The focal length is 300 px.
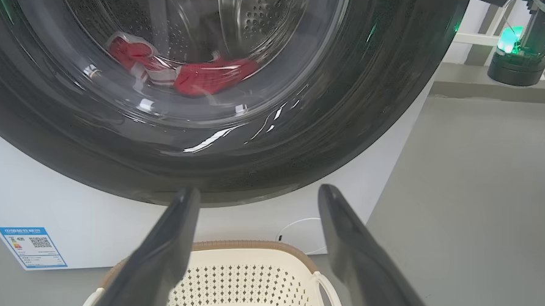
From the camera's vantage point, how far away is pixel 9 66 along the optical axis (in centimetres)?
24.6

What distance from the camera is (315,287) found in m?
0.408

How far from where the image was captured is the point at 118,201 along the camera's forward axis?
40.7cm

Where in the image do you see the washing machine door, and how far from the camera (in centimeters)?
[20, 116], 26.4 centimeters

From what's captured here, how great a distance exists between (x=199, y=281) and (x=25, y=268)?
30.9 cm

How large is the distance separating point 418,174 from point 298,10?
640 millimetres

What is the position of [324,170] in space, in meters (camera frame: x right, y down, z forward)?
(0.061, 0.021, 0.362)

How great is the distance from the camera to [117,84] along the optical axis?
1.107 feet

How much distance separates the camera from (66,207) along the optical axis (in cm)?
40.1

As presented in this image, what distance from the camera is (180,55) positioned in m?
0.376

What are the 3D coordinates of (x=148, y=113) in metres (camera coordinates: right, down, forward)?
(-0.148, -0.047, 0.348)

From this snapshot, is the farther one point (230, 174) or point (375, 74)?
point (230, 174)

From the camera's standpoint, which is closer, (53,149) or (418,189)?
(53,149)

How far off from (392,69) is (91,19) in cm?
33.6

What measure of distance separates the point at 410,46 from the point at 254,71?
0.591 feet

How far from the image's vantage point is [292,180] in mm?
366

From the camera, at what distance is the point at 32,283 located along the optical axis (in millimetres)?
490
